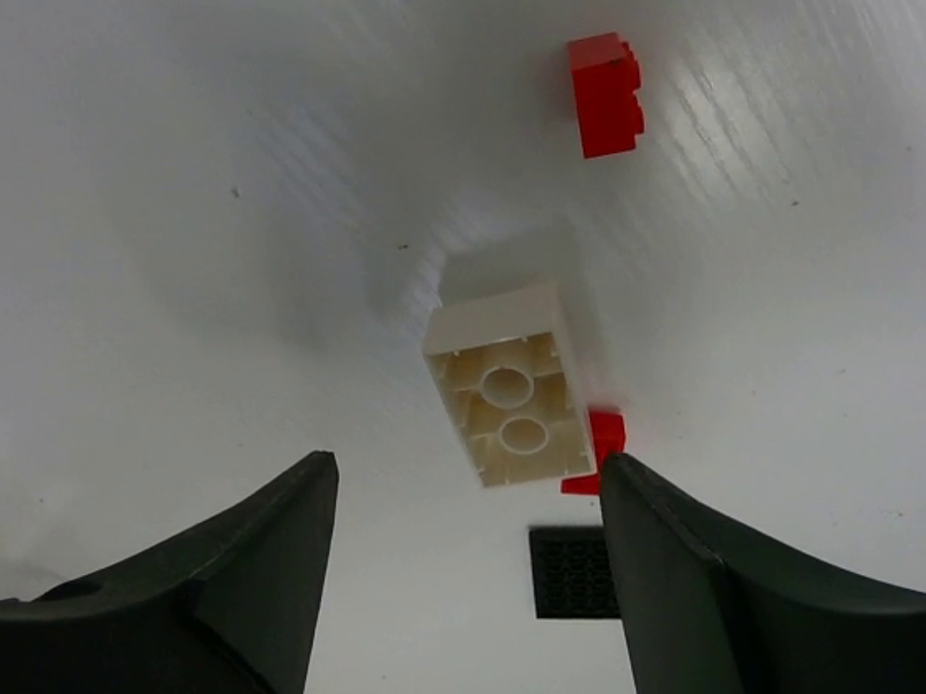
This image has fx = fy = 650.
If you wanted to hide one of these under the other, which would go on top, the larger red lego seen at column 607, row 71 or the white lego brick seen at column 496, row 351? the white lego brick
Set down on a tray, which would leave more free space on it, the larger red lego seen at column 607, row 71 or the white lego brick seen at column 496, row 351? the larger red lego
